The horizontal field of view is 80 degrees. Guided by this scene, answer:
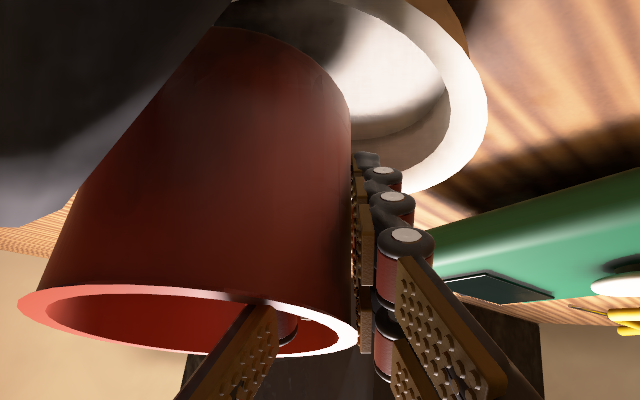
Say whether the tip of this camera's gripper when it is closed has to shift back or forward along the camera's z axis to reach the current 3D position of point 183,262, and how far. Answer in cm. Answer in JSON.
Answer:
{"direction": "back", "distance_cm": 7.4}

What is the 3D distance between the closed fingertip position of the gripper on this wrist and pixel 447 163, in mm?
60

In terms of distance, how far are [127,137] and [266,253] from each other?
0.059 m

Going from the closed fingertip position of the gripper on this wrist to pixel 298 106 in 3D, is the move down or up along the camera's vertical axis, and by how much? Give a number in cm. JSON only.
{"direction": "up", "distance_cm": 3.8}

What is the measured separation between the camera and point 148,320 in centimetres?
16.9

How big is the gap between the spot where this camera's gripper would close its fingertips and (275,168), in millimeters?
59

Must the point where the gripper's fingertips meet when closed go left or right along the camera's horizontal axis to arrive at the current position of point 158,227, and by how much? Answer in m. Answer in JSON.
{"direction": "left", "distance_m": 0.050}

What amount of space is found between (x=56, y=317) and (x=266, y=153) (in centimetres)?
9.0

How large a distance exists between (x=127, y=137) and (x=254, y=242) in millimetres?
55

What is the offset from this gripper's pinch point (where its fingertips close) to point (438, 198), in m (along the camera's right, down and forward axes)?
(0.105, -0.007, 0.198)

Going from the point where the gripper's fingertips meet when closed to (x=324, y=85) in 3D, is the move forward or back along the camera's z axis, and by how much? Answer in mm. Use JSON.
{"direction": "back", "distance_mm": 19}

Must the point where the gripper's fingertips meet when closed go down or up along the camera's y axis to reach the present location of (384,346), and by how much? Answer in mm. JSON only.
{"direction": "down", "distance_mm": 36}

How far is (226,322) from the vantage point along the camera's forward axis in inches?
7.23

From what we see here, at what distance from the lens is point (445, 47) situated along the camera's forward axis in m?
0.125

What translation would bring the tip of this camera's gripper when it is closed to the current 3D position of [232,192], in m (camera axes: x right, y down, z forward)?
(-0.033, -0.008, -0.062)

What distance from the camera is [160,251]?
0.096 metres

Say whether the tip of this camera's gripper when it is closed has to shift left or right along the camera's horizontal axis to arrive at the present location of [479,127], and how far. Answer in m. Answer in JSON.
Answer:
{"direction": "right", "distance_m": 0.057}

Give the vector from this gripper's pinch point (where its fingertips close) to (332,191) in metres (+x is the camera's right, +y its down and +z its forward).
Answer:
(-0.004, -0.009, -0.036)

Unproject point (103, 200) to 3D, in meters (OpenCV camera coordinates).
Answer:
(-0.061, 0.000, 0.108)

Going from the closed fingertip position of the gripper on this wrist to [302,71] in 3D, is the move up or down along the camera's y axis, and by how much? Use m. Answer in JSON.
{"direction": "up", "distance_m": 0.054}
